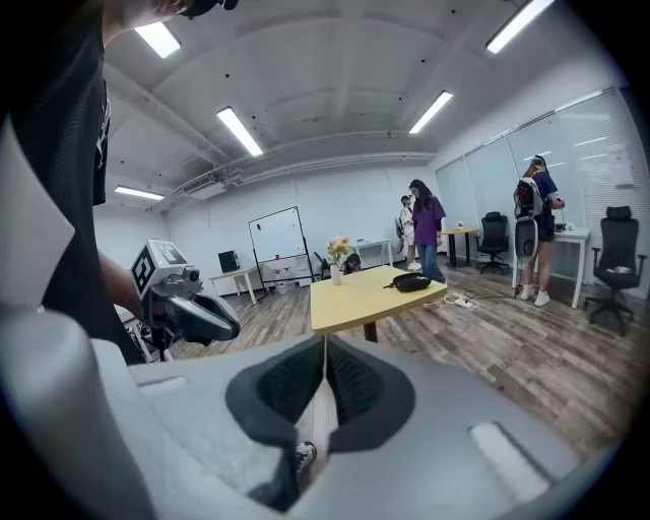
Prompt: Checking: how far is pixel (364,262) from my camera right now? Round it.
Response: ~3.9 metres.

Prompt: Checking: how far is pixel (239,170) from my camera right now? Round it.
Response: ~3.1 metres.

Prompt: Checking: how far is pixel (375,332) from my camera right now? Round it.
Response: ~0.8 metres.

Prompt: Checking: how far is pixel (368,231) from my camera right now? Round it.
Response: ~3.9 metres.

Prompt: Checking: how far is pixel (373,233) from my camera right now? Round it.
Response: ~3.9 metres.

